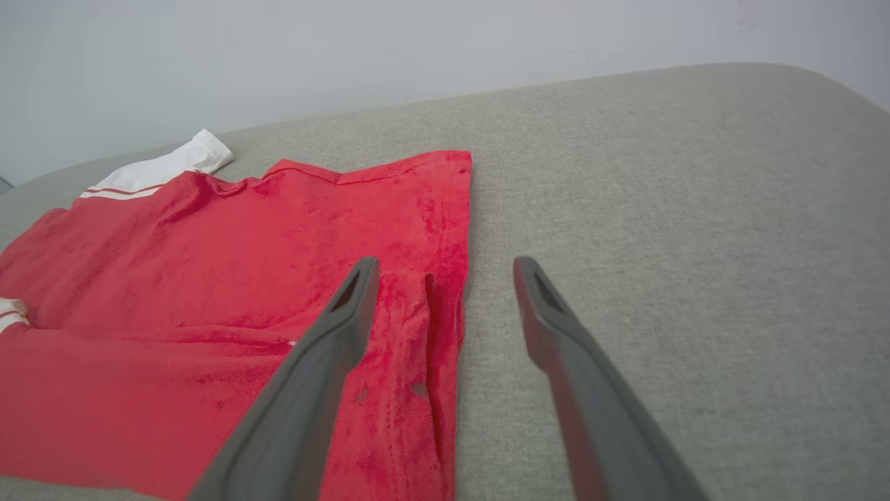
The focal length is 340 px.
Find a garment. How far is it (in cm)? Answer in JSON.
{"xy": [171, 279], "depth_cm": 22.9}
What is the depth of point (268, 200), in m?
0.27
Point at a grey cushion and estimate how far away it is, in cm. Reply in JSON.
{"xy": [684, 183], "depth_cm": 21.4}
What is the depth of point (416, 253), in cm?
20.3
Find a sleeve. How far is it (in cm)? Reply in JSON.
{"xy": [202, 155], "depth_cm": 32.5}
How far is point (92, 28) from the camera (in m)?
0.48
